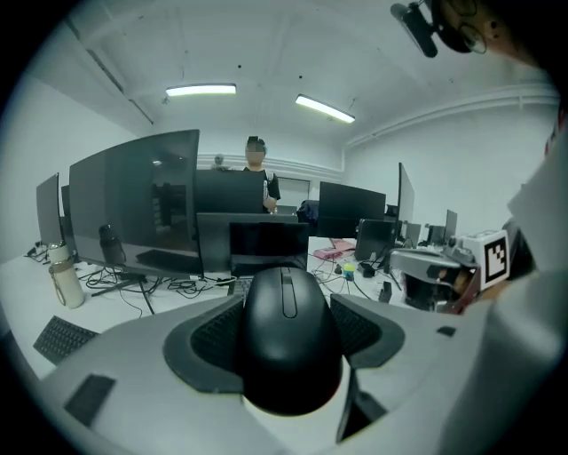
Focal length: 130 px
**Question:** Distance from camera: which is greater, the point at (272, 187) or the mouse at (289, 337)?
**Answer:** the point at (272, 187)

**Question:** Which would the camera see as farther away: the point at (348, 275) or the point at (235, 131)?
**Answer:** the point at (235, 131)

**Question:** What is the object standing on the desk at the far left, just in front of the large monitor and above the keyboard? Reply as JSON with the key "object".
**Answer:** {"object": "bottle"}

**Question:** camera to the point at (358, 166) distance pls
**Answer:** 2.83m

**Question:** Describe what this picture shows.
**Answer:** A fisheye view from a gripper shows a black computer mouse up close, with desks full of monitors and cables and a person standing in the background of a white room.

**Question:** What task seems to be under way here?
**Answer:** The gripper seems to be picking up or moving a computer mouse.

